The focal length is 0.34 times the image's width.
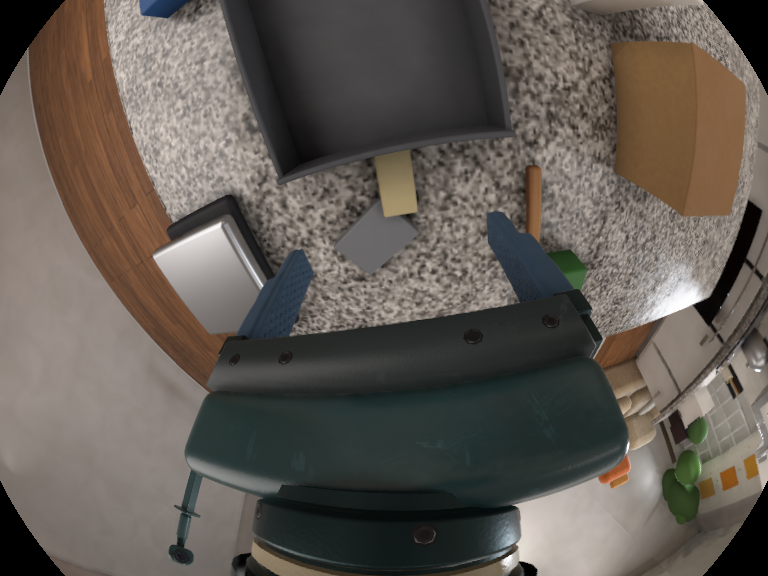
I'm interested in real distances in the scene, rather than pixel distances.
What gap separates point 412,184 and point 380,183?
27 millimetres

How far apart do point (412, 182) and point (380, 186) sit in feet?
0.088

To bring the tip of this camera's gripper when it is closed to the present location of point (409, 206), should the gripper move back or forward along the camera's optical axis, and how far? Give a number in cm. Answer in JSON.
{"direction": "forward", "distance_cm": 6.3}

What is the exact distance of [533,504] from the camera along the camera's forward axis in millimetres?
2002

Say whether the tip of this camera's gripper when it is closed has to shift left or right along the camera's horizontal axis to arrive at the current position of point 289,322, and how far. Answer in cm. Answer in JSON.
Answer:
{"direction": "left", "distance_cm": 5.5}

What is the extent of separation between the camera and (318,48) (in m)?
0.133

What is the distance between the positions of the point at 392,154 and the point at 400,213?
5.1 centimetres

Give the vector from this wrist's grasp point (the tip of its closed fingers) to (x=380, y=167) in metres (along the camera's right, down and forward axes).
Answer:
(-0.009, -0.071, 0.043)

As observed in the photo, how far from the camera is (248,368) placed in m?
0.067

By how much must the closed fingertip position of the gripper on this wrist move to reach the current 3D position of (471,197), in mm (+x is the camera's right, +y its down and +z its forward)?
(74, -56, 67)

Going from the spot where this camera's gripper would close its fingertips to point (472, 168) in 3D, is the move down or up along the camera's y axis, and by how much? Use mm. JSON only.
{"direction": "up", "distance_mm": 77}

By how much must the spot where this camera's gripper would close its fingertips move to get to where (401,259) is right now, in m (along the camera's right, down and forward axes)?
(0.012, -0.003, 0.114)

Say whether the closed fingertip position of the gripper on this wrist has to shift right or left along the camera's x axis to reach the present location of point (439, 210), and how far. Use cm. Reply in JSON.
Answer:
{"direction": "right", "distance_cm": 4.5}

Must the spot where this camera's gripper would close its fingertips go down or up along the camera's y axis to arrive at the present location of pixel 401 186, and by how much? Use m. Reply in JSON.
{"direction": "up", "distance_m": 0.058}

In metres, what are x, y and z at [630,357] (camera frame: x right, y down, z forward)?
(2.993, 0.844, 2.047)

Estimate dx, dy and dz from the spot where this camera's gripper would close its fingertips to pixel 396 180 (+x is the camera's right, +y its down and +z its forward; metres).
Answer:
(0.004, -0.062, 0.050)

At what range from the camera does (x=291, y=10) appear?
0.107 meters

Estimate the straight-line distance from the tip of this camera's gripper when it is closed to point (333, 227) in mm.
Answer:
113

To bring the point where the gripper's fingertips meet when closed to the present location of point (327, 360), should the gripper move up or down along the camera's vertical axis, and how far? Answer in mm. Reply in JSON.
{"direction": "down", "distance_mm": 45}

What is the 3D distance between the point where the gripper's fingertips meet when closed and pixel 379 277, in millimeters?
131
